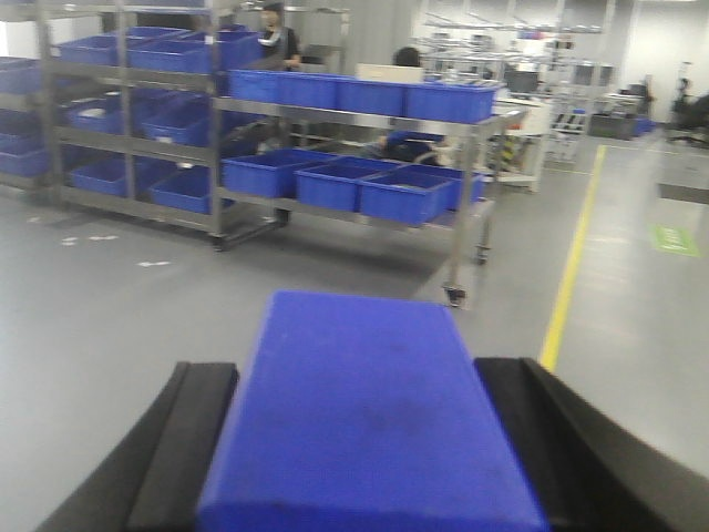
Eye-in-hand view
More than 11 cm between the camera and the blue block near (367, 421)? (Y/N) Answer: N
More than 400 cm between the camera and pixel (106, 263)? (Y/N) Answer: N
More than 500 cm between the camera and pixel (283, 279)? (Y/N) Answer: N
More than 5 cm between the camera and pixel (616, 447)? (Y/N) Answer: Y
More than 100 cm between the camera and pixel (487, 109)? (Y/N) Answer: Y
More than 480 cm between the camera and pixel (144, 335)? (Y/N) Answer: N
